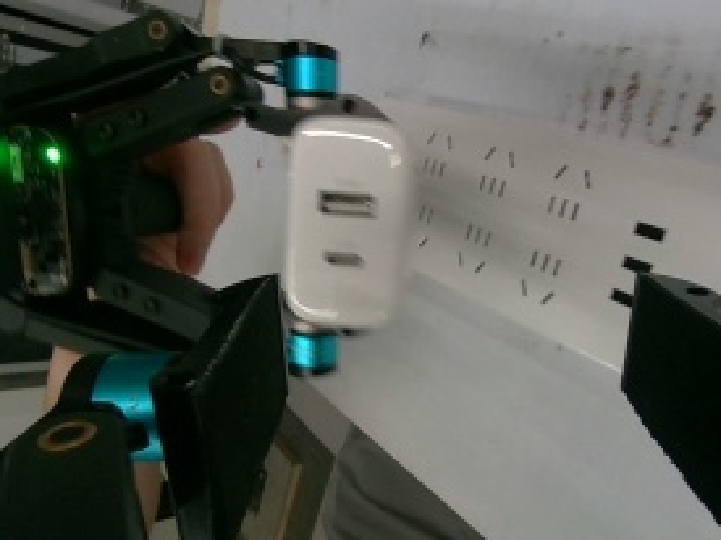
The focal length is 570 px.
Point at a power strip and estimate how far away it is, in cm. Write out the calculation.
Location: (562, 211)
Opposite edges: (529, 325), (581, 138)
Apparent size = √((581 − 529)² + (325 − 138)²) = 194 px
Actual size ≈ 8.5 cm
Depth = focal length × actual size ÷ apparent size = 570 × 8.5 ÷ 194 = 25.0 cm
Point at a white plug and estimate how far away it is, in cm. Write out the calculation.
Location: (352, 179)
Opposite edges: (345, 329), (357, 120)
Apparent size = √((357 − 345)² + (329 − 120)²) = 209 px
Actual size ≈ 5.6 cm
Depth = focal length × actual size ÷ apparent size = 570 × 5.6 ÷ 209 = 15.3 cm
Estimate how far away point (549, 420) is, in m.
0.292
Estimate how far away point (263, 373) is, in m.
0.096
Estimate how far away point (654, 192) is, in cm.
22.0
